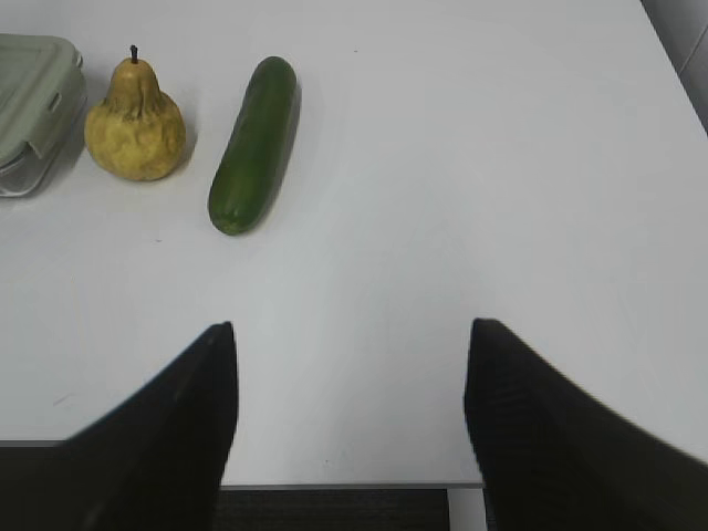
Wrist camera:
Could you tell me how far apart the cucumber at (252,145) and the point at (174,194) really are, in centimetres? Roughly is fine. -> Estimated: 8 cm.
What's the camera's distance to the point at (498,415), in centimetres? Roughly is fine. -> That's 10 cm.
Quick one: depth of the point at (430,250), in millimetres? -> 398 mm, roughly.
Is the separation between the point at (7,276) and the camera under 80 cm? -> yep
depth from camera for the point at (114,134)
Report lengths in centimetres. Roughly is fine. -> It's 39 cm away.
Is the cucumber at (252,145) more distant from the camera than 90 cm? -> nope
